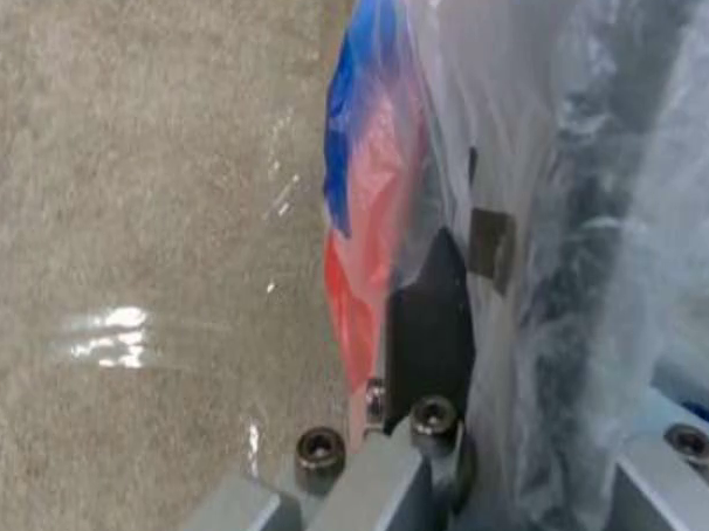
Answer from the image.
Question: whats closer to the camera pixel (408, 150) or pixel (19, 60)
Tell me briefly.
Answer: I'd say pixel (408, 150).

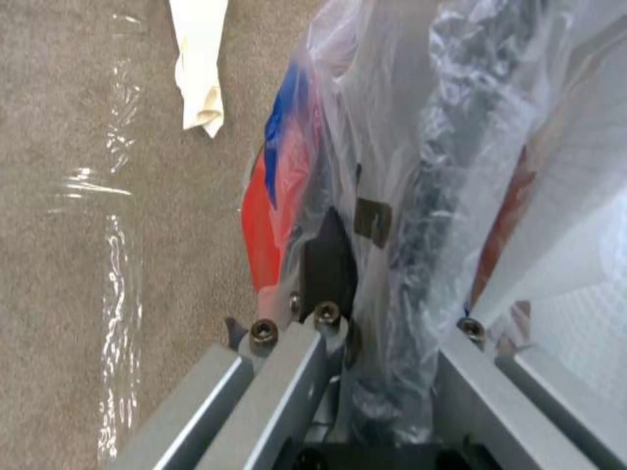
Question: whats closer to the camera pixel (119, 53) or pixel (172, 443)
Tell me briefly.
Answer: I'd say pixel (172, 443).

